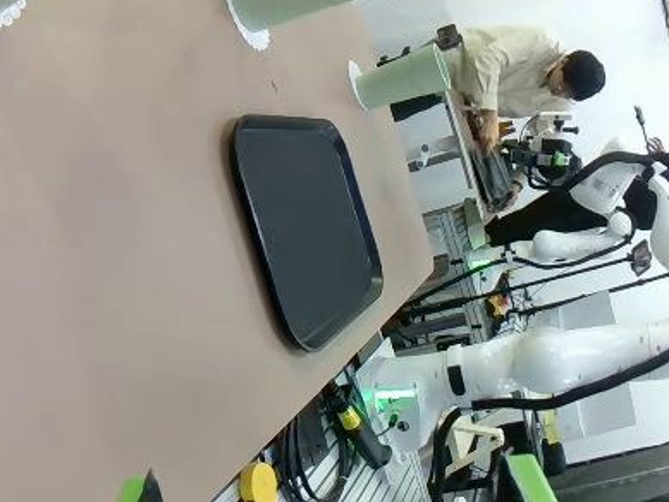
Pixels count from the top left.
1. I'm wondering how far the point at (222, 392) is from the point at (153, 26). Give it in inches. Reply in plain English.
In the real scene, the point at (153, 26) and the point at (222, 392) are separated by 14 in, point to point.
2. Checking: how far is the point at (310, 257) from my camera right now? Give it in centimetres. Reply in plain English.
Relative to the camera, the point at (310, 257) sits at a depth of 78 cm.
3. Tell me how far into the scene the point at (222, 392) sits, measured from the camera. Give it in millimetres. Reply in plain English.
The camera is separated from the point at (222, 392) by 516 mm.
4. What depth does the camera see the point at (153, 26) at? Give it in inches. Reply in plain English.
The point at (153, 26) has a depth from the camera of 22 in.
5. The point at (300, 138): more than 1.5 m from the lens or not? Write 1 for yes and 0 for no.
0
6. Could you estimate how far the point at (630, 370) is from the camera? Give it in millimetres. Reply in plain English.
From where the picture was taken, the point at (630, 370) is about 1005 mm away.
